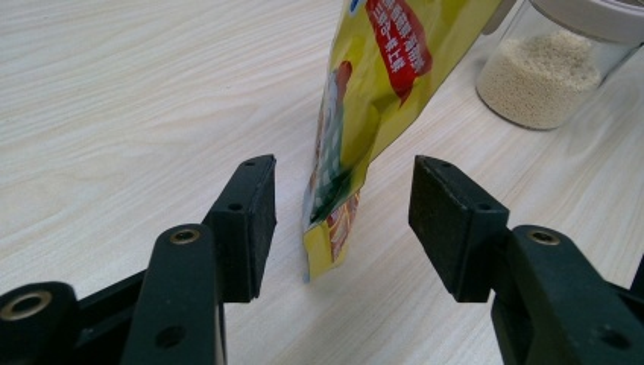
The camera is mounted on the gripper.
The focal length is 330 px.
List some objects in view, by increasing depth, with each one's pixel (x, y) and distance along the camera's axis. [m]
1. yellow snack bag: [388, 58], 0.078 m
2. clear jar: [553, 55], 0.220 m

